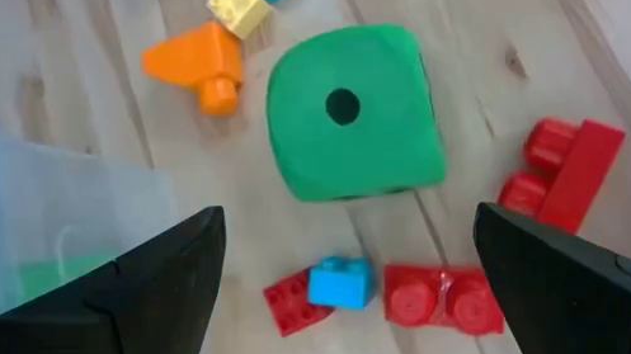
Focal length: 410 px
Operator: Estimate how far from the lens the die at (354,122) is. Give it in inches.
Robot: 7.4 inches
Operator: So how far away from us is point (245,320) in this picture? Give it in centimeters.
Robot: 28.7 centimeters
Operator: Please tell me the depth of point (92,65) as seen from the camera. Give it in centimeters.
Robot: 34.8 centimeters
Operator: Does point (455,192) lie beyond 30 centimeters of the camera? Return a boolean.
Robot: false
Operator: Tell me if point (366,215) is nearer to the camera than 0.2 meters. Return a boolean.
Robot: false
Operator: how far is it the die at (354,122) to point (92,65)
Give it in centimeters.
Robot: 27.3 centimeters
